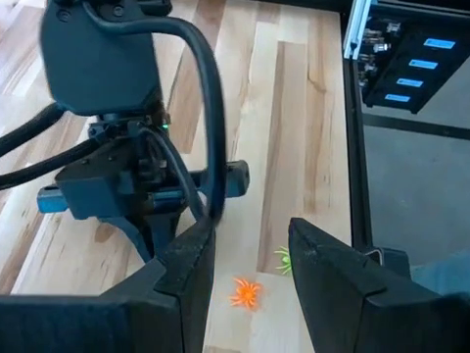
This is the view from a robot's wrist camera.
- Which way, up or down in its own camera frame, should the end effector shift to point directly at the orange spider located at (245, 298)?
= down
- How far is the orange spider located at (245, 298) from where the picture was taken? Answer in millimetres. A rough figure will do. Number only.
= 294
